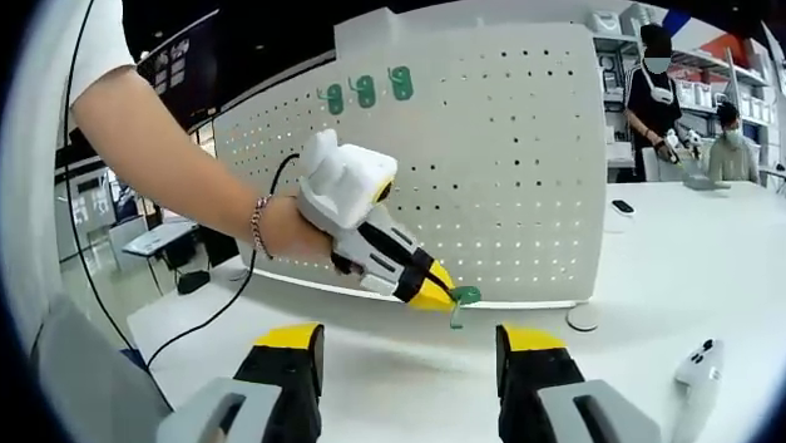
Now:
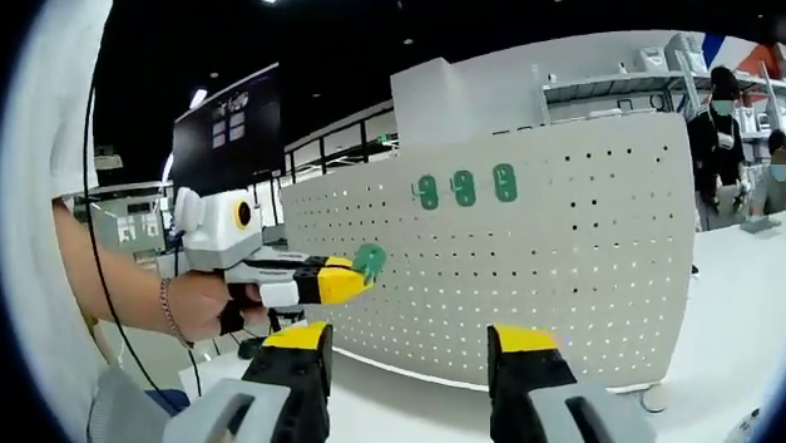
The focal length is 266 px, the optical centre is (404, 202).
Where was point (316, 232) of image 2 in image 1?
[242, 154]
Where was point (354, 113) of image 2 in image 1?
[296, 64]
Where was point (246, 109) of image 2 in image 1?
[186, 55]
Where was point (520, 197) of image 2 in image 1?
[415, 95]
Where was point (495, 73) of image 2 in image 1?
[441, 23]
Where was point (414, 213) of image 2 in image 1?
[323, 120]
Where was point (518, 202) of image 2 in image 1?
[413, 100]
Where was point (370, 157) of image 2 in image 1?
hidden
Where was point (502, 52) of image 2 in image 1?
[449, 3]
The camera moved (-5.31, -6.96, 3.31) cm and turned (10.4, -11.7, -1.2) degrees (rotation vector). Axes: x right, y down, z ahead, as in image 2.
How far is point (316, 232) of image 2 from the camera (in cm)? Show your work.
Same point in image 1: (242, 154)
Lens distortion: too large to triangulate
Estimated depth ≈ 49.3 cm
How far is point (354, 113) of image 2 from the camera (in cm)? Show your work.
Same point in image 1: (296, 64)
Lens distortion: too large to triangulate
Estimated depth ≈ 423.2 cm
